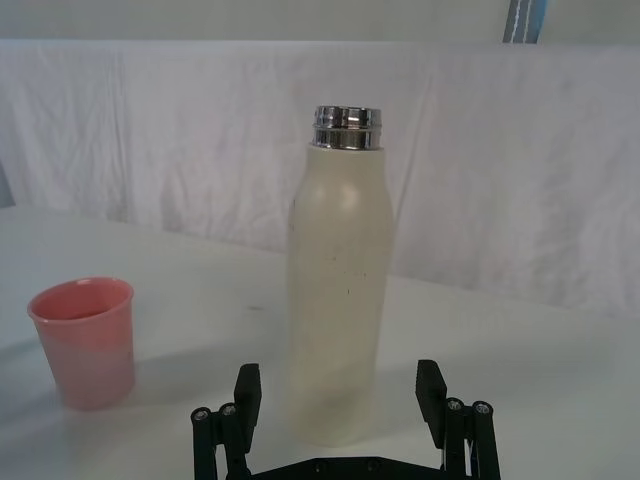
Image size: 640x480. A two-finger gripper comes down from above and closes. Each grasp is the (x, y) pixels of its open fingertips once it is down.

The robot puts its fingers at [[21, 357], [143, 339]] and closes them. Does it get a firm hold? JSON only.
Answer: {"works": true}

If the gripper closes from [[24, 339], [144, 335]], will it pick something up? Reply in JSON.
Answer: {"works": true}

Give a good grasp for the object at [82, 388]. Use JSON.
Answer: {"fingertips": [[16, 348], [151, 318]]}

